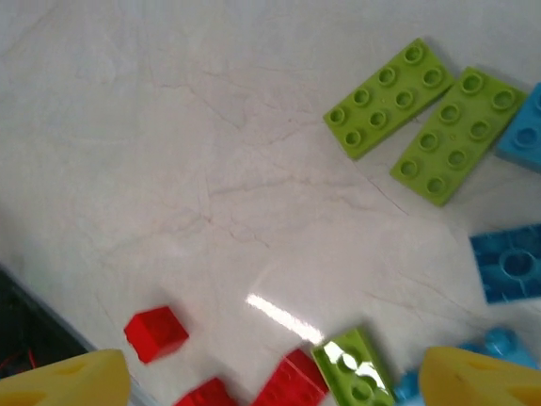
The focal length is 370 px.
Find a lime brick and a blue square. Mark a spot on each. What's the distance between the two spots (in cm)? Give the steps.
Lime brick: pixel (415, 77), depth ≈ 19.1 cm
Blue square: pixel (519, 263), depth ≈ 16.0 cm
Offset across the image ≈ 9.9 cm
Depth offset = 19.1 − 16.0 = 3.1 cm
Straight-line distance = √(offset across the image² + depth offset²) = √(9.9² + 3.1²) = 10.4 cm
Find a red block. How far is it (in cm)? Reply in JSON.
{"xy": [295, 388], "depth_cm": 21.2}
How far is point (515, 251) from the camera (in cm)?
15.9
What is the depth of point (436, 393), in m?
0.09
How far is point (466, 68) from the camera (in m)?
0.18
